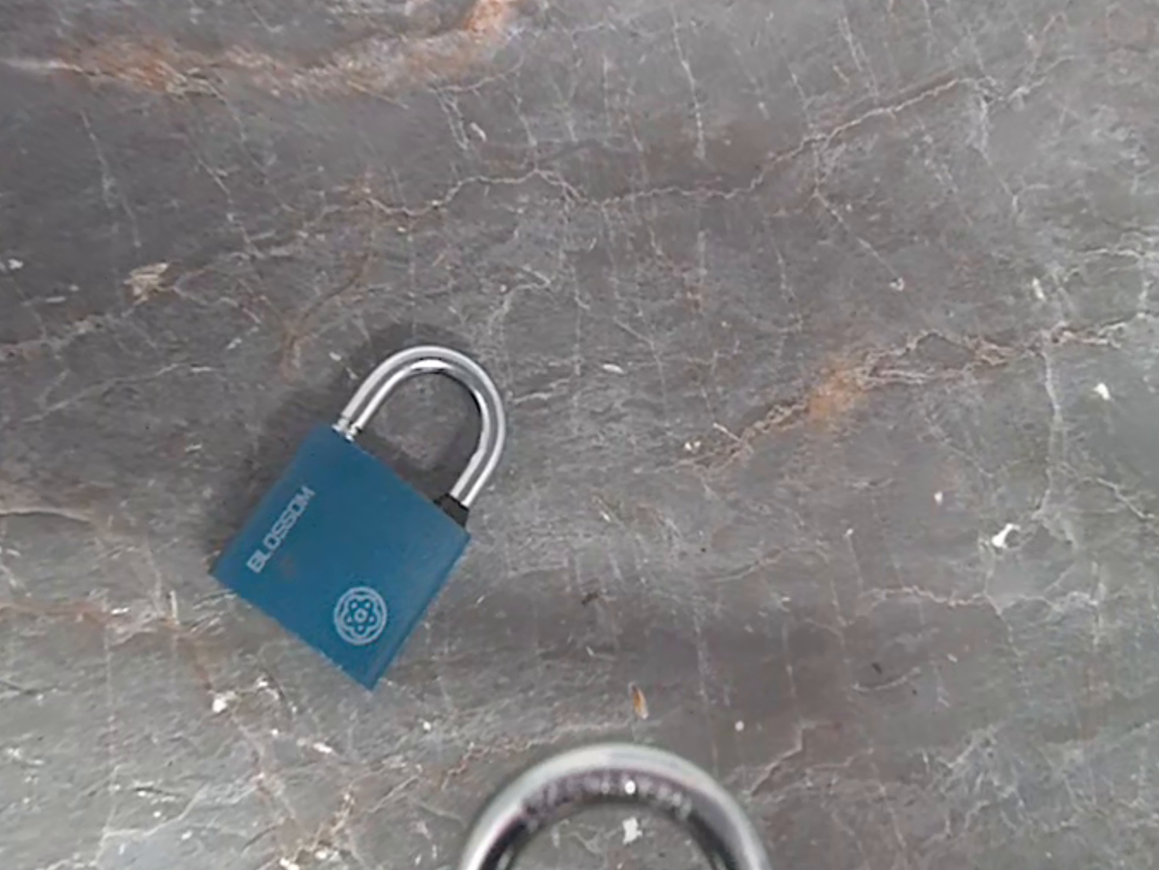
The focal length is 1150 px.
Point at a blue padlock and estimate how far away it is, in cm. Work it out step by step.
Position in the image: (348, 548)
Opposite edges: (307, 441), (460, 553)
Size in pixels = √((460 − 307)² + (553 − 441)²) = 190 px
True size ≈ 3.6 cm
Distance from the camera = focal length × true size ÷ size in pixels = 1150 × 3.6 ÷ 190 = 21.8 cm
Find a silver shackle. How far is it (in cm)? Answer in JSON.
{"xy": [417, 362], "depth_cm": 23.4}
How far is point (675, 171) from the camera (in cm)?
26.6
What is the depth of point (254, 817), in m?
0.223
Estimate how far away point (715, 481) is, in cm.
26.1
